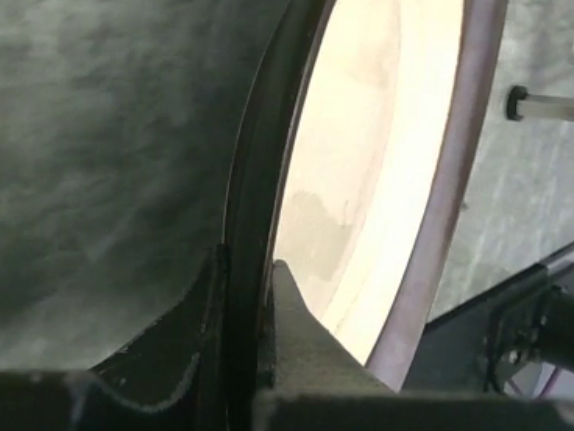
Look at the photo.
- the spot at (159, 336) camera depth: 9.5 cm
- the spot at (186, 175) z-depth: 21.0 cm
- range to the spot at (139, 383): 7.5 cm
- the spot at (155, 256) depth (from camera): 20.9 cm
